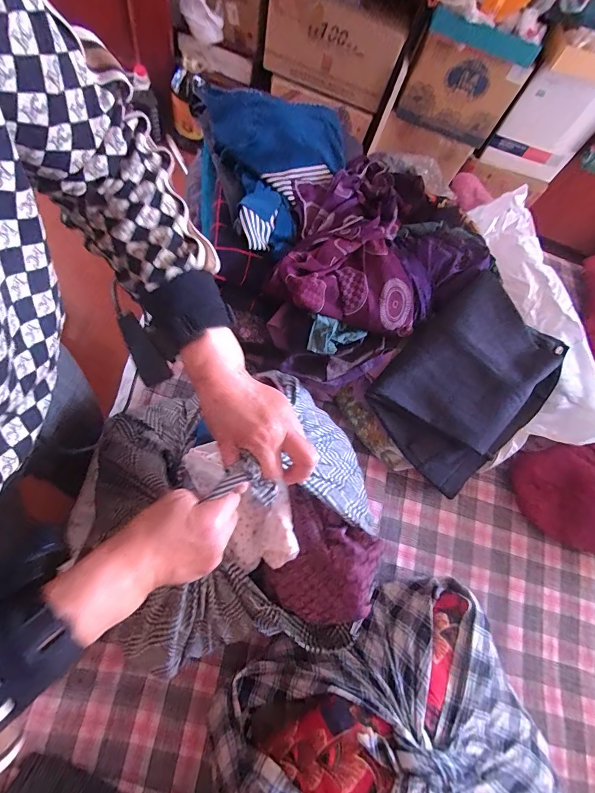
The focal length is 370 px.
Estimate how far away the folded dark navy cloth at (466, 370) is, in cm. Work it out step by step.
Opposite edges: (421, 474), (557, 339)
Actual span ≈ 36.6 cm
Span in pixels = √((557 - 421)² + (474 - 339)²) = 192 px
Depth = focal length × actual span / span in pixels = 370 × 36.6 / 192 = 70.5 cm
